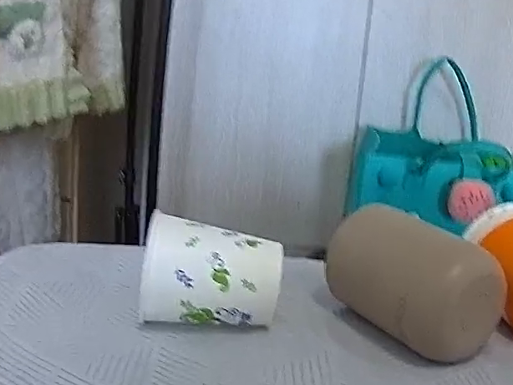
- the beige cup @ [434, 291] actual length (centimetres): 12
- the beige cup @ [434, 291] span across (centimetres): 7
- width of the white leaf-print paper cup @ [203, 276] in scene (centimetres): 8
